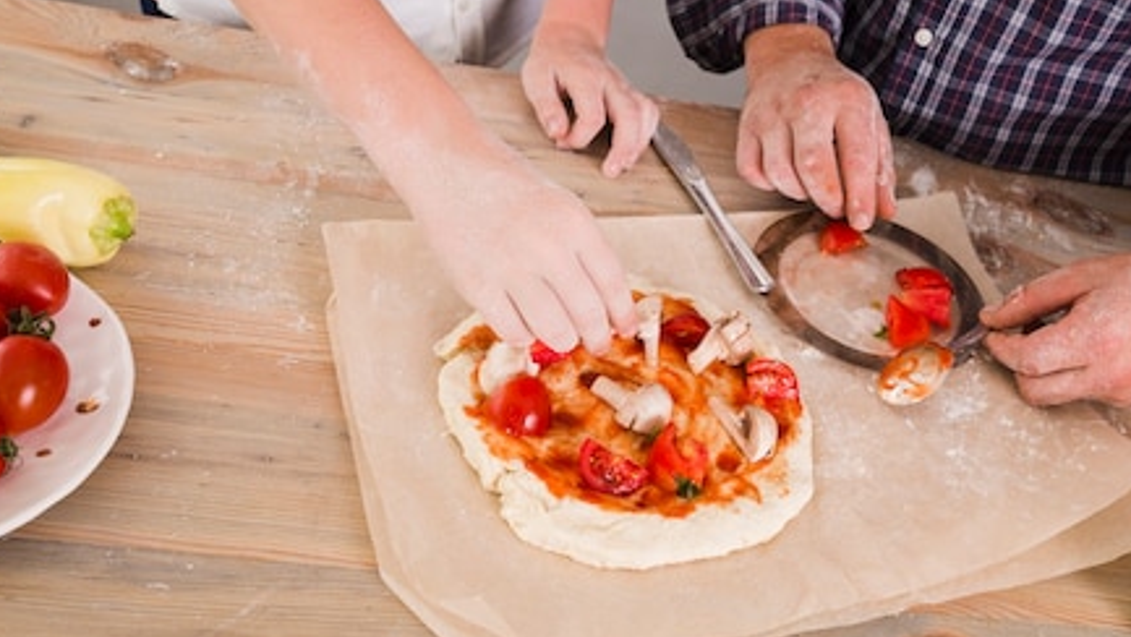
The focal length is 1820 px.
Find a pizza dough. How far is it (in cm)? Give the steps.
Pixel: (586, 413)
Edge pixels: (440, 403), (813, 489)
Size in the image = √((813 − 440)² + (489 − 403)²) = 383 px
True size ≈ 18.9 cm
Depth = focal length × true size / size in the image = 1820 × 18.9 / 383 = 89.8 cm
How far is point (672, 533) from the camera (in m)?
0.87
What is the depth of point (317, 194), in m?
1.00
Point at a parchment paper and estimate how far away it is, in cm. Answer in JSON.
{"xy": [818, 573], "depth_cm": 87.5}
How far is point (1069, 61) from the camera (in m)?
1.17
